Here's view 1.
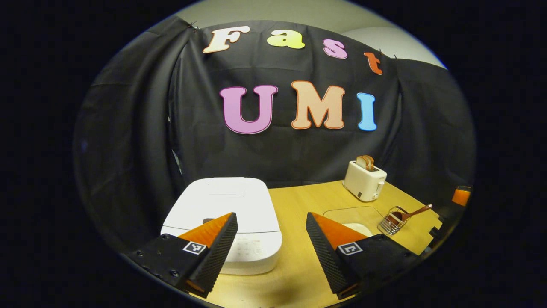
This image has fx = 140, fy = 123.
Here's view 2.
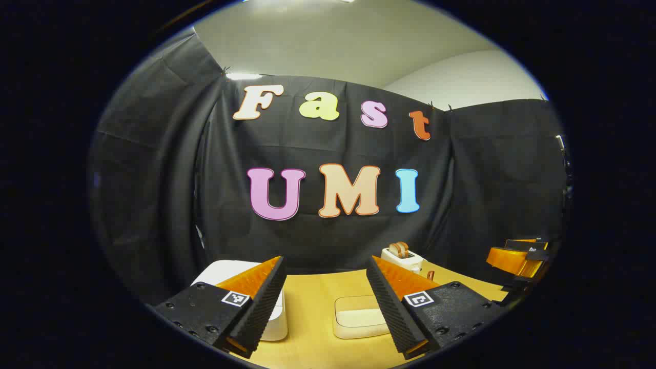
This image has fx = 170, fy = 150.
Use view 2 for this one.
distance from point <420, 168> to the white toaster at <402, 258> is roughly 572 mm
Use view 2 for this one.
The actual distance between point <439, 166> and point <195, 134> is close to 1341 mm.
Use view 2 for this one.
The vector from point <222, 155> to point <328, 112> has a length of 632 mm.
